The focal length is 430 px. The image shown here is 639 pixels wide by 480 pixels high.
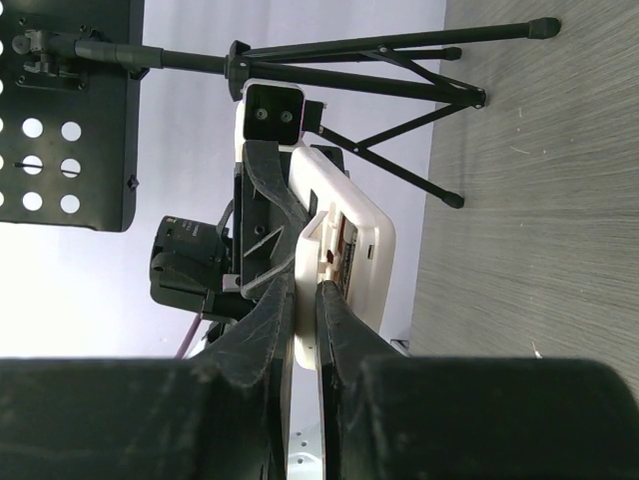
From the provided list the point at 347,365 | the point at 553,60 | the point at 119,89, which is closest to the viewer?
the point at 347,365

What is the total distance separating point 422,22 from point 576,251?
1.800 feet

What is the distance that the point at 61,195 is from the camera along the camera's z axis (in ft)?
1.669

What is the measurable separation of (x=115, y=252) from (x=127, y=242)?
2.6 cm

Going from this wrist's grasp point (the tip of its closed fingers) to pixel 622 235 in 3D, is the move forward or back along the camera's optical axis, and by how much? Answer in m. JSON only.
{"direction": "forward", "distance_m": 0.160}

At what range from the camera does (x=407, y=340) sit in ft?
2.446

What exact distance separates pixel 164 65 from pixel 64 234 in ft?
1.252

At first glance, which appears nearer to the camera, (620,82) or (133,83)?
(620,82)

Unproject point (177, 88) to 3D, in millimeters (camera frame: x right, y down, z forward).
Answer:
(-235, -249, 707)

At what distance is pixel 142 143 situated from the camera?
70.6 centimetres

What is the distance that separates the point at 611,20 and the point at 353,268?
34.4cm

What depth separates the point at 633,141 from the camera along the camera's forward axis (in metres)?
0.307

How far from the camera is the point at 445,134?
0.637m

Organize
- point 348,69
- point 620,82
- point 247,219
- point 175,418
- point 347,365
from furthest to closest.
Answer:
point 348,69 > point 620,82 > point 247,219 > point 347,365 > point 175,418

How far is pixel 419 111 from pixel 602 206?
18.10 inches

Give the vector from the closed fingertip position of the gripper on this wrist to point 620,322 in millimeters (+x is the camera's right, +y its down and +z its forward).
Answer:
(217, 41, 155)

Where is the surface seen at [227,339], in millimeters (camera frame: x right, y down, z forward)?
(-20, 21, 93)

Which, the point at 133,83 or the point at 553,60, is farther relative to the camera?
the point at 133,83

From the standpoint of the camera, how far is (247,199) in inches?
10.48

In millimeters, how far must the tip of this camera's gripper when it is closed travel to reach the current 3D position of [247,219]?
123

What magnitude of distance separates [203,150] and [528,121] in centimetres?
49.5

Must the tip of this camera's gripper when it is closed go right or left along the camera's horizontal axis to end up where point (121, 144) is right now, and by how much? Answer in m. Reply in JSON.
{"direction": "left", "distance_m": 0.233}

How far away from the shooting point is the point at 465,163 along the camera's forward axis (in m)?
0.565

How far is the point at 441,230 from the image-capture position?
62.5 centimetres

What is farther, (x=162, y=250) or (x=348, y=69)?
(x=348, y=69)

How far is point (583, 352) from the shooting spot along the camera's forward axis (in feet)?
1.106

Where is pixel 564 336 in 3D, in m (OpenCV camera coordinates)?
(0.203, 0.080, 0.358)
